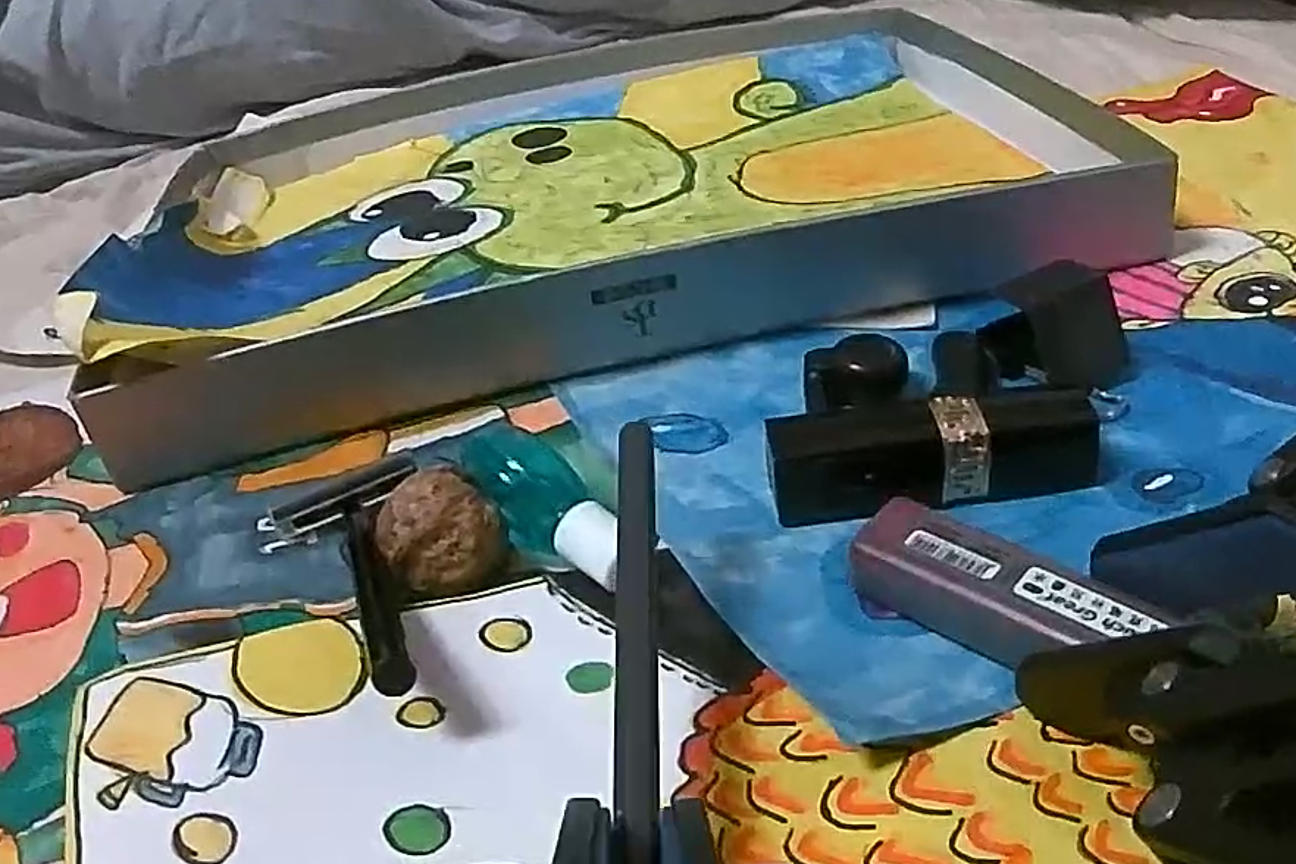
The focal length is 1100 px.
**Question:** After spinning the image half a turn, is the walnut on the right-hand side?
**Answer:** Yes.

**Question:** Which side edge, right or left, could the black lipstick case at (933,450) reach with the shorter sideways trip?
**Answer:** Right.

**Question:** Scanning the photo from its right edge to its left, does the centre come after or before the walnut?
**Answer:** Before.

